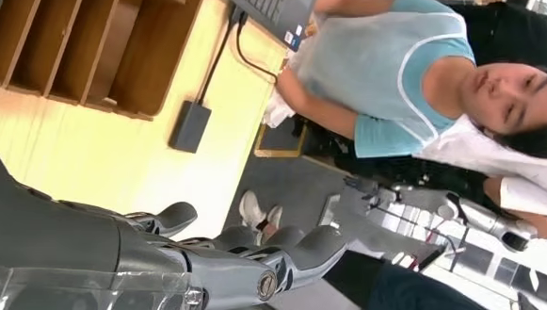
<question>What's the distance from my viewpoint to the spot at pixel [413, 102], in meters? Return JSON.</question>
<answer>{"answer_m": 0.97}</answer>
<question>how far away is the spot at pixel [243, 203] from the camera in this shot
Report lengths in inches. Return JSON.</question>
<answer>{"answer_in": 98}</answer>
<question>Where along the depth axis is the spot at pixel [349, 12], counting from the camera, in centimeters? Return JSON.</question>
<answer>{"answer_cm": 114}</answer>
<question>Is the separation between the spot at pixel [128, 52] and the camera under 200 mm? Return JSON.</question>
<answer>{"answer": false}</answer>
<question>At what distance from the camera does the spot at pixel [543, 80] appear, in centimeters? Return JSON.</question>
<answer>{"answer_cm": 83}</answer>
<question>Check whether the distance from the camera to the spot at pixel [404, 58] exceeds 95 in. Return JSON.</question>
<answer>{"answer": false}</answer>
